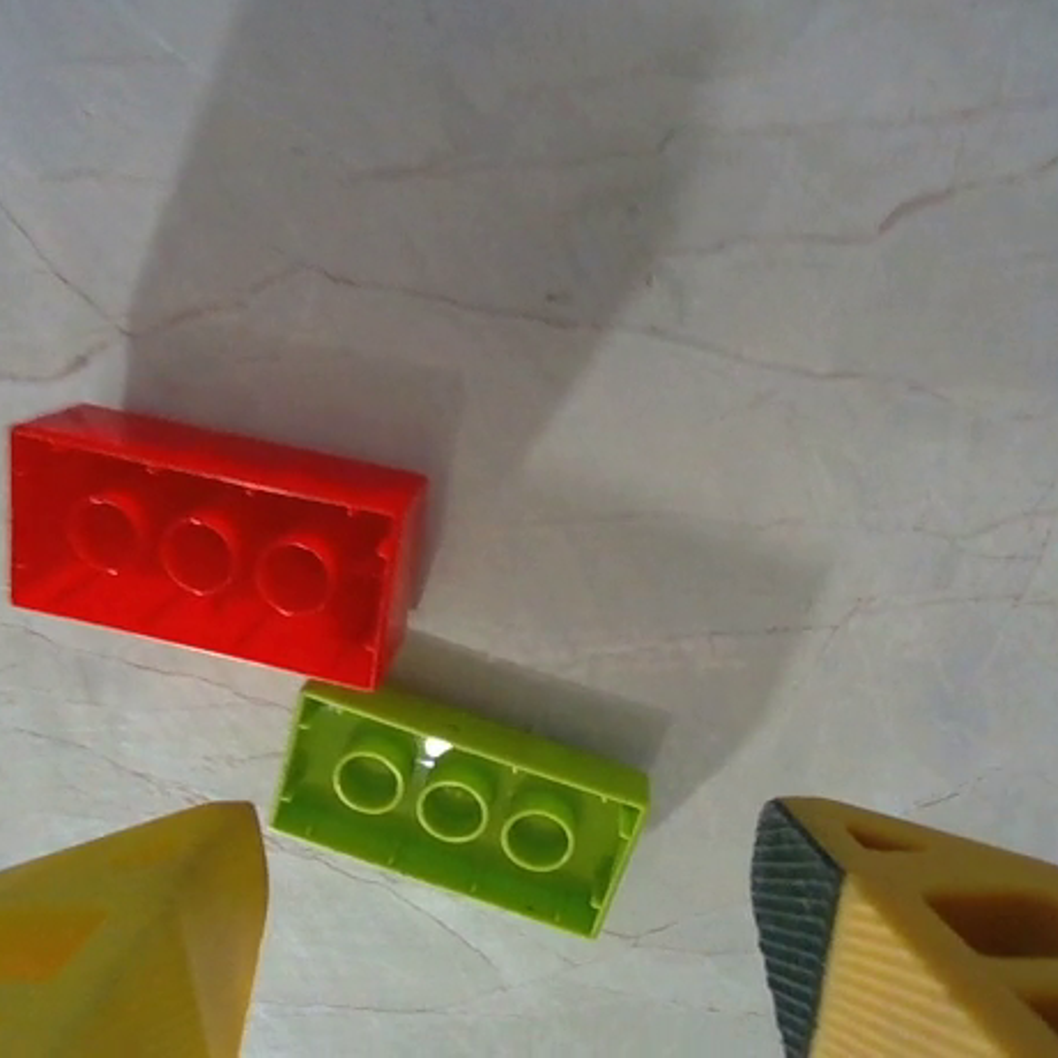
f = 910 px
What's the real length of the lime-green lego near (428,792), longest dimension? A rough figure will do.
6 cm
Please determine how far apart the red lego near (182,534) and the lime-green lego near (428,792) are. A rough figure will do.
6 cm
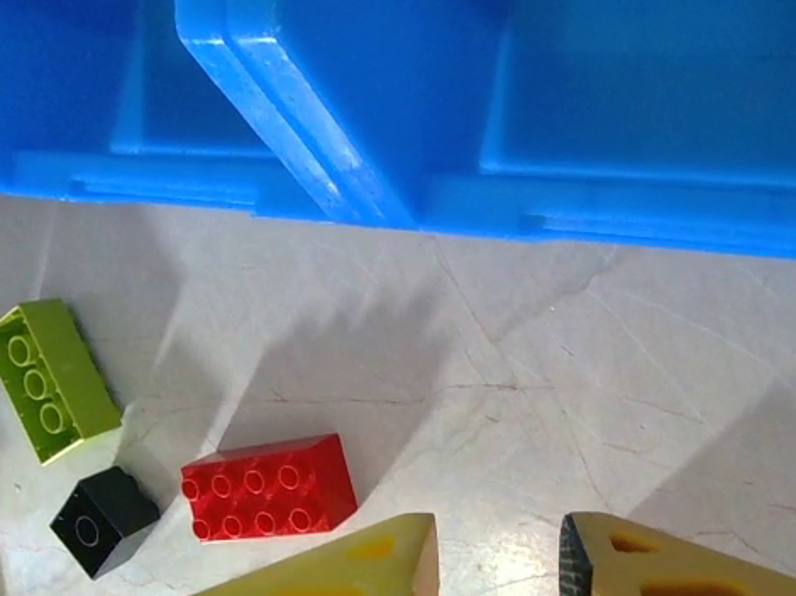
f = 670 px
Please determine how far apart the red lego near (278,490) and the lime-green lego near (55,388) are. A rough figure will do.
12 cm
